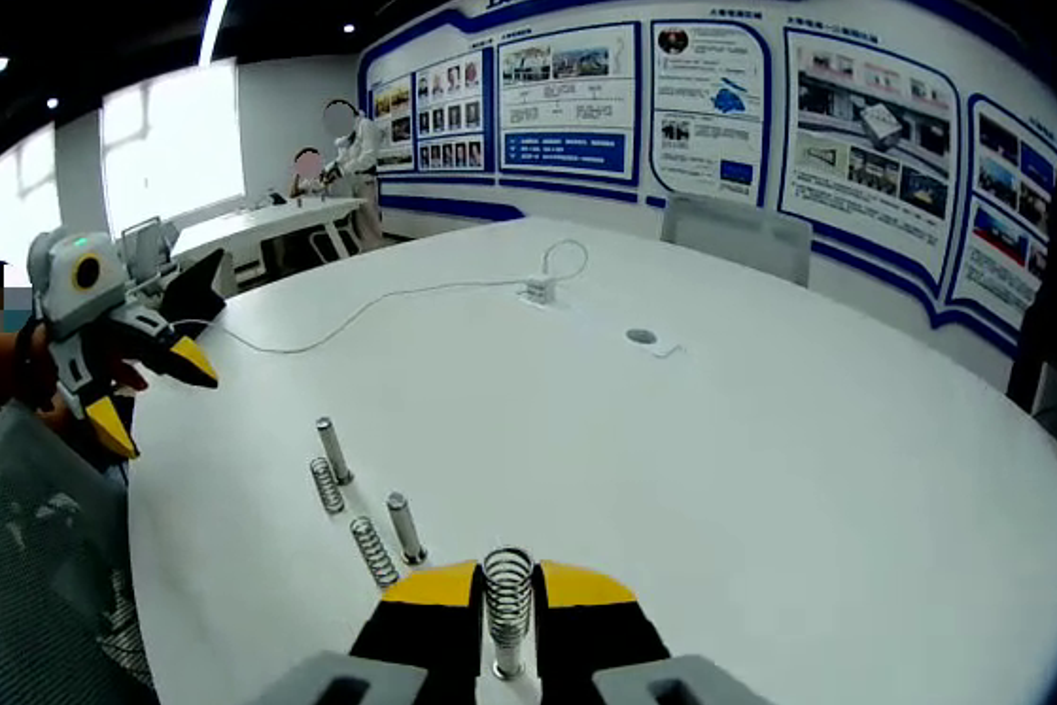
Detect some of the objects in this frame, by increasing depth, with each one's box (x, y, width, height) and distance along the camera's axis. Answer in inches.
- metal pin: [386, 491, 41, 74]; 7.8 in
- metal pin: [316, 416, 38, 70]; 10.4 in
- white power strip: [522, 274, 36, 32]; 22.1 in
- gray mesh chair: [660, 195, 153, 92]; 33.9 in
- white desk: [172, 197, 189, 64]; 66.5 in
- gray mesh chair: [308, 214, 55, 51]; 91.2 in

